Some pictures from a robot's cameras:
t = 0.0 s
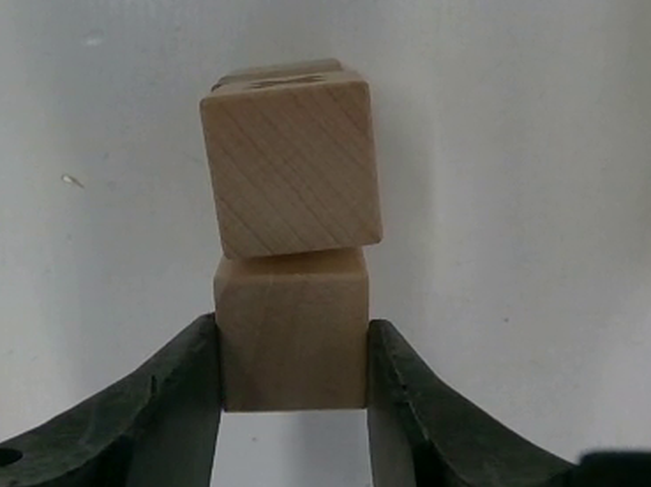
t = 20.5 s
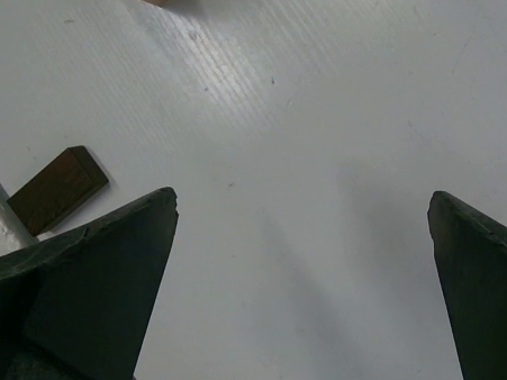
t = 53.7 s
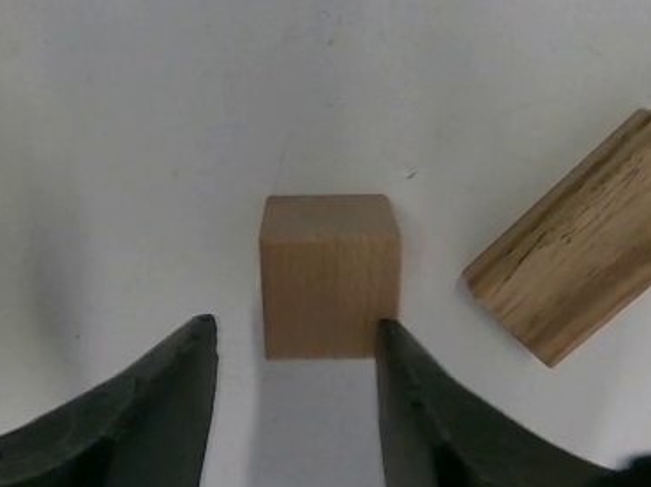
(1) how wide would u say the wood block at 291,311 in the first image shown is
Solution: 0.028 m.
